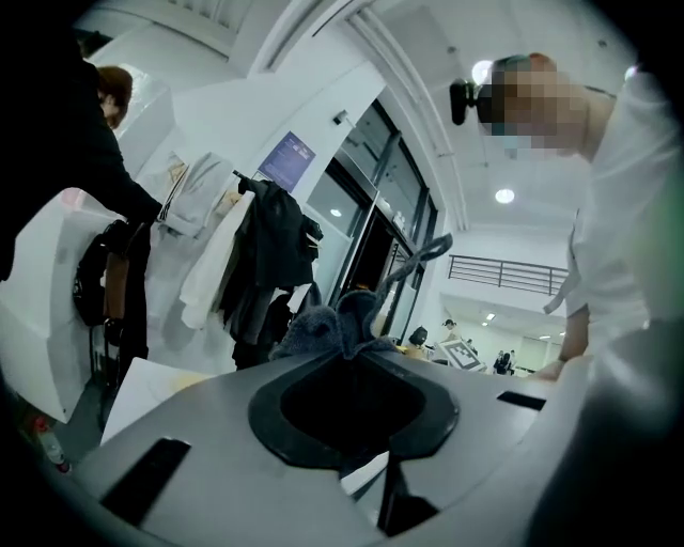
Tell me: pixel (471, 309) or pixel (478, 176), which is nearer the camera?
(A) pixel (478, 176)
(B) pixel (471, 309)
(A) pixel (478, 176)

In this picture, how far from the camera is pixel (414, 310)?
(A) 12.4ft
(B) 6.0ft
(A) 12.4ft

is the camera less than 7ft away from pixel (467, 235)
(A) No
(B) Yes
(A) No

Is pixel (422, 233) out past 20ft from the camera?
(A) Yes
(B) No
(B) No

What depth does the camera see pixel (441, 155) at?
(A) 75.0ft
(B) 9.5ft
(C) 37.7ft
(D) 19.0ft
(B) 9.5ft

Depth estimate for pixel (437, 157), please.
(A) 9.8ft
(B) 16.3ft
(A) 9.8ft

How much distance lies between pixel (414, 310) and pixel (478, 176), point to point?
(A) 12.3ft
(B) 68.1ft
(C) 21.8ft
(D) 38.5ft
(A) 12.3ft

What's the as-the-crow-flies distance from pixel (437, 157) to pixel (441, 155)?
(A) 0.4ft
(B) 0.2ft
(A) 0.4ft

